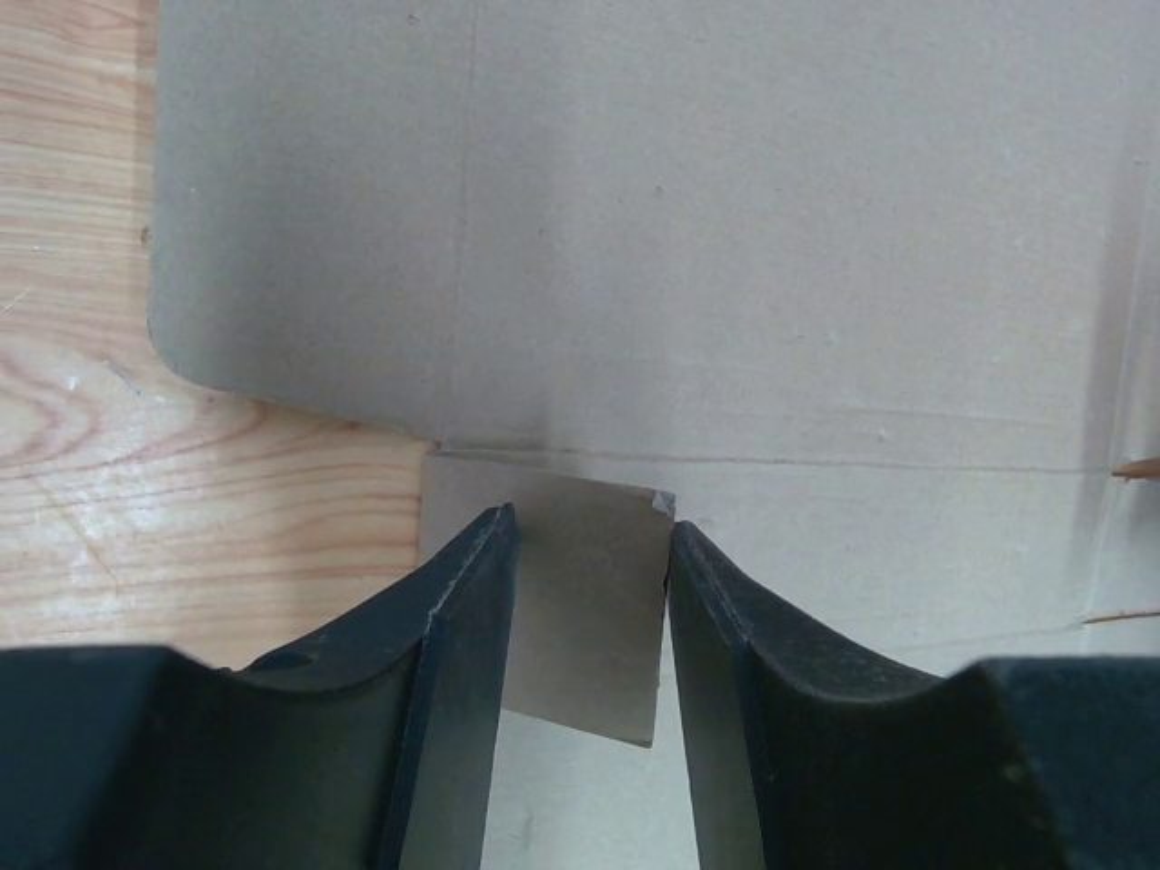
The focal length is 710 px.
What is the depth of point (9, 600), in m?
0.130
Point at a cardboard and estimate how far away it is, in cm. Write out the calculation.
Pixel: (593, 539)
Opposite edges: (529, 714), (550, 474)
Apparent size = √((550 - 529)² + (714 - 474)²) = 241 px
Real size ≈ 5.4 cm
Depth = focal length × real size / apparent size = 710 × 5.4 / 241 = 15.9 cm
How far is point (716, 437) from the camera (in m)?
0.190
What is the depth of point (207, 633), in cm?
14.4
